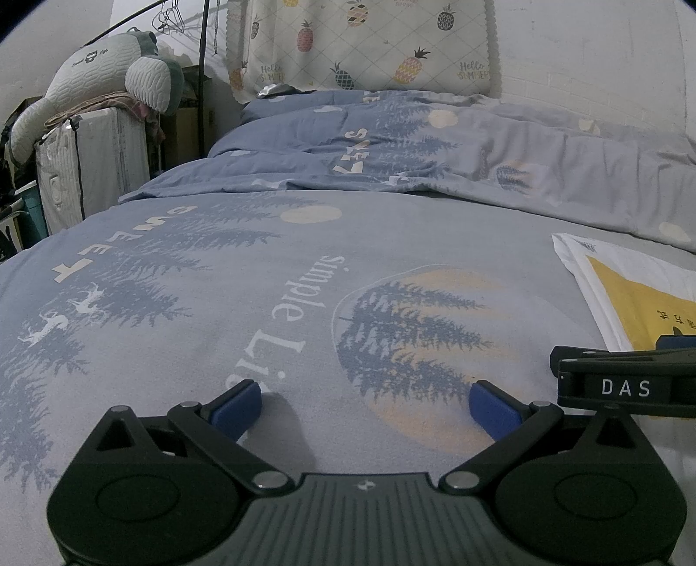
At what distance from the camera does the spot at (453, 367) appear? Approximately 6.3 in
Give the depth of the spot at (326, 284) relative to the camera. Approximately 9.2 in
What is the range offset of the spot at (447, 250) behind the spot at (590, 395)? Approximately 8.0 in
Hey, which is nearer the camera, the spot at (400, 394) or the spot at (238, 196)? The spot at (400, 394)
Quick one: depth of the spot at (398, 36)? Approximately 39.0 in
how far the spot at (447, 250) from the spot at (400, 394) Approximately 7.5 in
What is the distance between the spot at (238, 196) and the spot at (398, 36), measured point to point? Approximately 39.2 in
